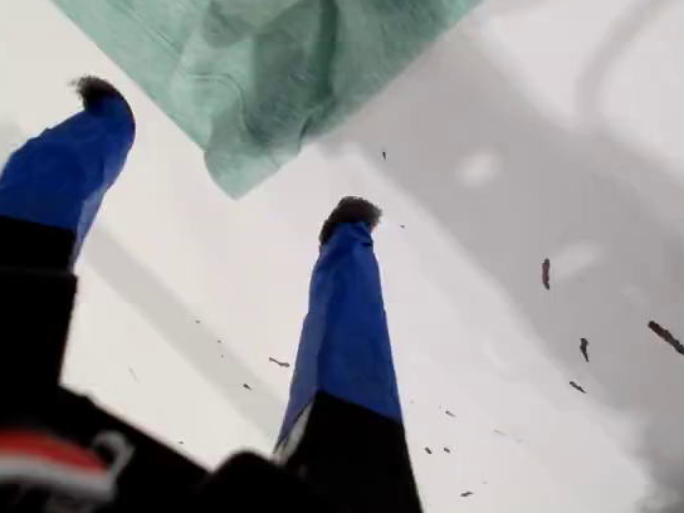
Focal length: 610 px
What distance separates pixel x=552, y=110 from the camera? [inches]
6.6 in

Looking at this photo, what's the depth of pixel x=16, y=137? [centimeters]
29.8 cm

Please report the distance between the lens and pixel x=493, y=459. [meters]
0.238 m

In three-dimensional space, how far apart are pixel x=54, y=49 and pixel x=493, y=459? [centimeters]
24.2 cm

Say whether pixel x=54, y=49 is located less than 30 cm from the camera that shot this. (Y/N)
Y

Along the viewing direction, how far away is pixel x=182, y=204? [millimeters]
259 mm

